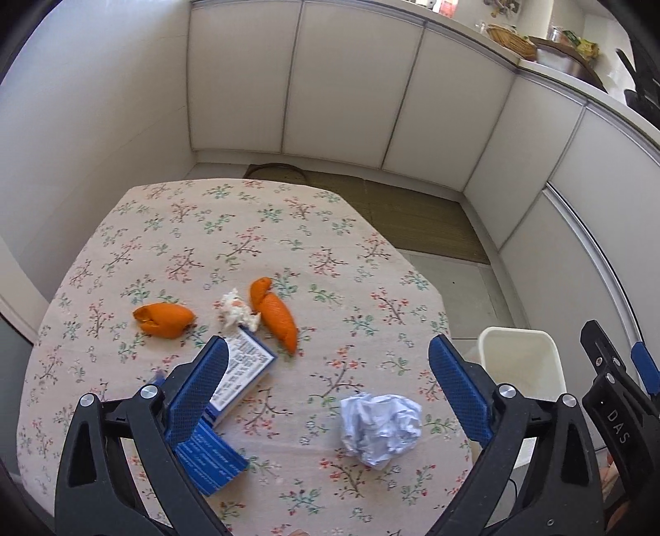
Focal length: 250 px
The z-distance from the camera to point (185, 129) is 79 cm.
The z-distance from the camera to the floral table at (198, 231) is 35 cm.
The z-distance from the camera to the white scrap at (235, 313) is 26 cm.
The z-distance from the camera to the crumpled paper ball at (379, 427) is 19 cm.
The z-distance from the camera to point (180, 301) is 28 cm.
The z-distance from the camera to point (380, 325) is 31 cm.
